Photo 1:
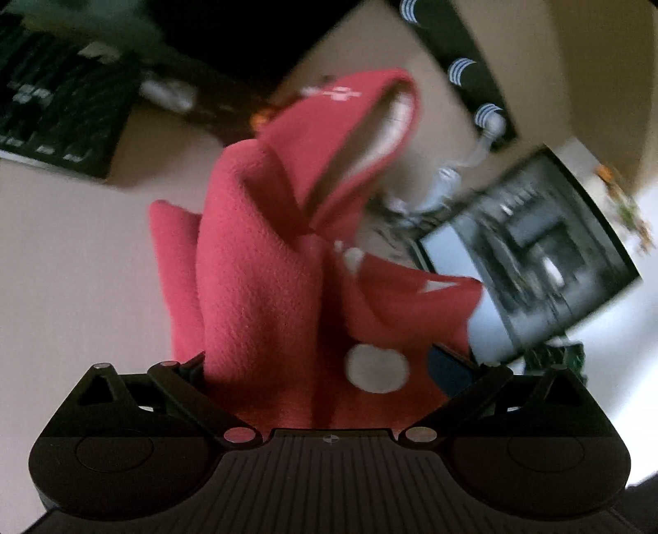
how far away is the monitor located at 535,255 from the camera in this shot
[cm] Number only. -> 51.5
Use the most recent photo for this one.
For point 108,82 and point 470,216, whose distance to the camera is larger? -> point 470,216
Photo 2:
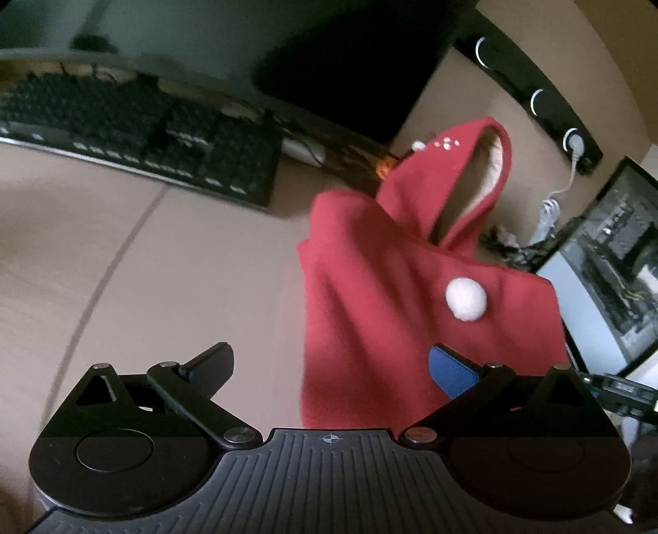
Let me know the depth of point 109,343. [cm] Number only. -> 15.5
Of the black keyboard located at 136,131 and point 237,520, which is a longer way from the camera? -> black keyboard located at 136,131
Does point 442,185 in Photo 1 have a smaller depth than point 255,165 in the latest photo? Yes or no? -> no
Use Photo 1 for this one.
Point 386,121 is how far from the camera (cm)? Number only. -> 28.8
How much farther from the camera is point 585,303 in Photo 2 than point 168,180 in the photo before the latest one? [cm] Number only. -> 21.7
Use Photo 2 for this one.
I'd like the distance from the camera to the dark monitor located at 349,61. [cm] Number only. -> 29.4
